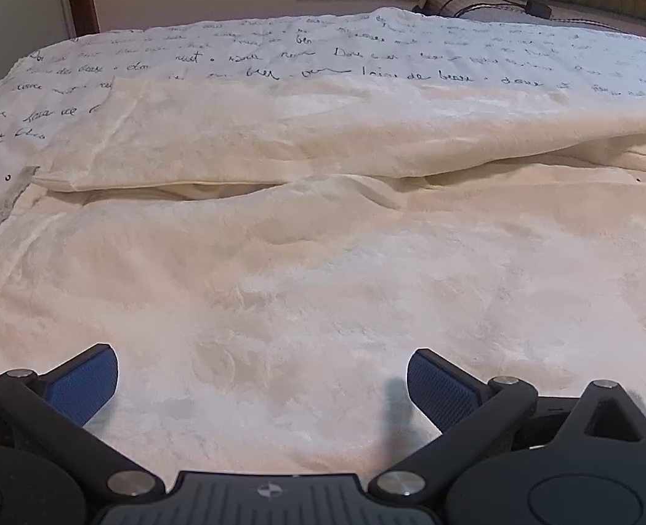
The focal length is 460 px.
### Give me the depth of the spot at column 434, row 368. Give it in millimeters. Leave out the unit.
127

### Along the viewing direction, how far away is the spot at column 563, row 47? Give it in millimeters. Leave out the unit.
581

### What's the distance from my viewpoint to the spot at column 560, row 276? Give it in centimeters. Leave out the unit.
22.2

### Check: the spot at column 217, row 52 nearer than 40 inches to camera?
yes

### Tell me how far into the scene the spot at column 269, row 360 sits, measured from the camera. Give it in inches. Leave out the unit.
7.3

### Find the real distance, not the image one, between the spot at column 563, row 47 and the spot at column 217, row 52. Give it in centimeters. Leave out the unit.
51.3

